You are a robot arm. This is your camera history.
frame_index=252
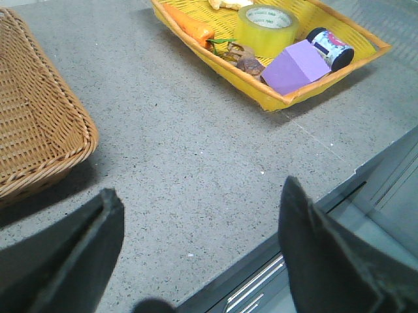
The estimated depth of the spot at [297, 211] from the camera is 100mm.
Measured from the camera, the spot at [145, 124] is 433mm away.
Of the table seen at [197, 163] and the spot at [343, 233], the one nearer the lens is the spot at [343, 233].
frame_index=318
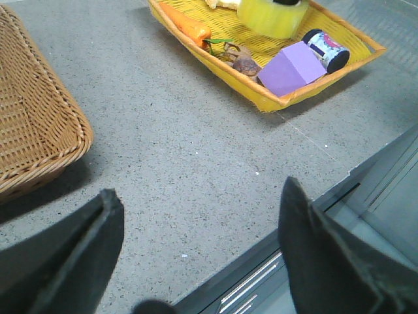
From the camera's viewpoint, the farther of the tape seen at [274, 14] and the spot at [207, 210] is the tape seen at [274, 14].
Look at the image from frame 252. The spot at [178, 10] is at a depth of 582mm.
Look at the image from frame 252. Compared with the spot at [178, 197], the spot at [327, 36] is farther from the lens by 196mm.
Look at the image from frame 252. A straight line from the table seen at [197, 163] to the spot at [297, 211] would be 296mm long.
